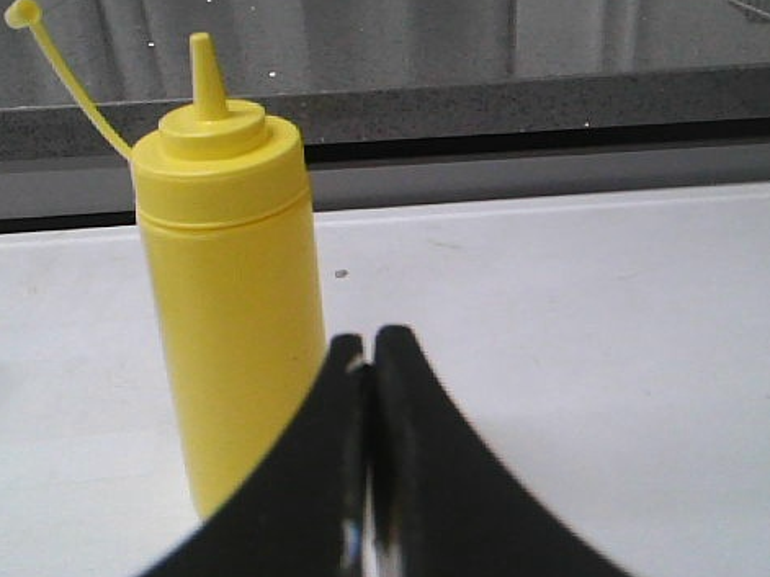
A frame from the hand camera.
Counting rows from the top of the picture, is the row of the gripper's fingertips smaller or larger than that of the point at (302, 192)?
larger
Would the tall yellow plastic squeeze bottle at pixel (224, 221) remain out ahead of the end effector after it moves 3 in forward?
yes
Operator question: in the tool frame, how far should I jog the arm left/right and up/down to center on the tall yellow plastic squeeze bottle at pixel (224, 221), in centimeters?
left 5.3 cm, down 4.0 cm
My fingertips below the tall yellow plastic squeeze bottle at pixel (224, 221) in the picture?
yes
